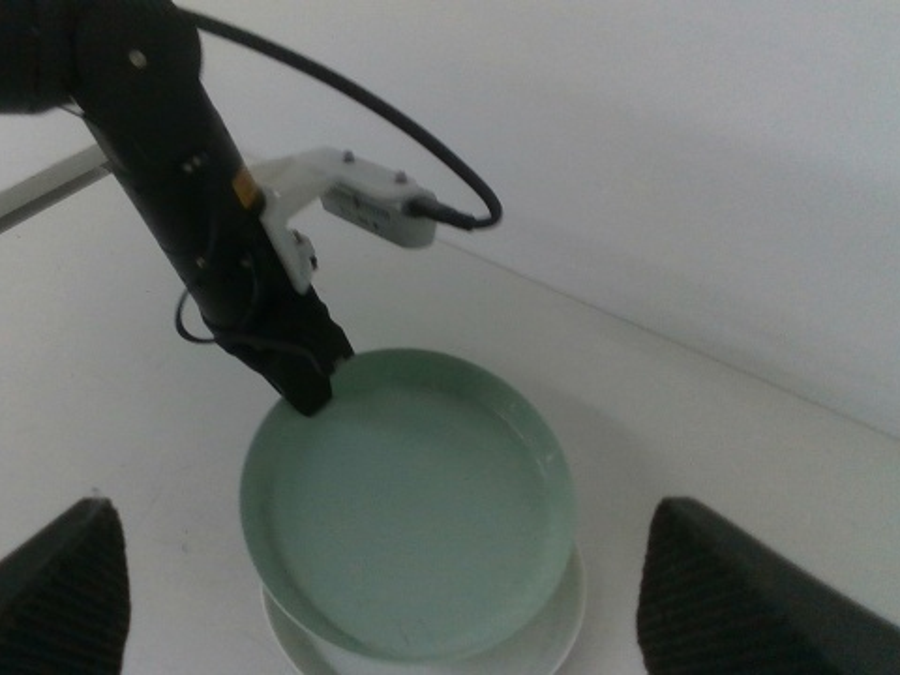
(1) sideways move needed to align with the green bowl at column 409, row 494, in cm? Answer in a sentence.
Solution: My estimate is 3.1 cm right.
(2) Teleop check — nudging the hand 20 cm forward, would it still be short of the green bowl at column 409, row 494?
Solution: yes
